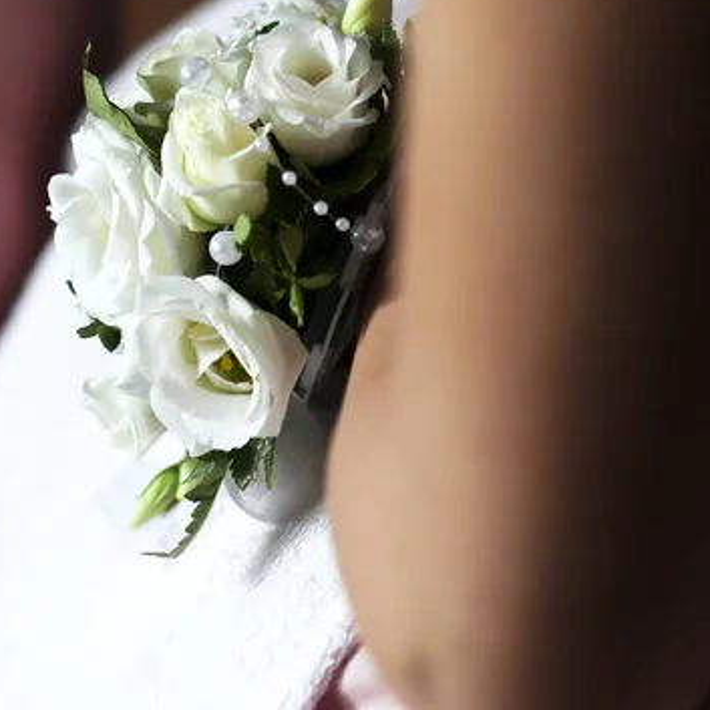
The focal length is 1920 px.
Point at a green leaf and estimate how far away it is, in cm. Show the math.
Pixel: (109, 107)
Opposite edges: (83, 59), (151, 155)
Apparent span = √((151 − 83)² + (155 − 59)²) = 118 px
True span ≈ 2.6 cm
Distance from the camera = focal length × true span / apparent span = 1920 × 2.6 / 118 = 42.3 cm
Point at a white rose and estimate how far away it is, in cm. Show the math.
Pixel: (115, 224)
Opposite edges: (89, 119), (131, 310)
Apparent span = √((131 − 89)² + (310 − 119)²) = 196 px
True span ≈ 4.2 cm
Distance from the camera = focal length × true span / apparent span = 1920 × 4.2 / 196 = 41.1 cm
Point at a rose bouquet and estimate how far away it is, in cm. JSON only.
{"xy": [232, 228], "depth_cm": 40.6}
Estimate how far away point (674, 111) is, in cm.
30.7
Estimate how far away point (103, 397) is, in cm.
42.7
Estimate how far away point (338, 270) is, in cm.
40.6
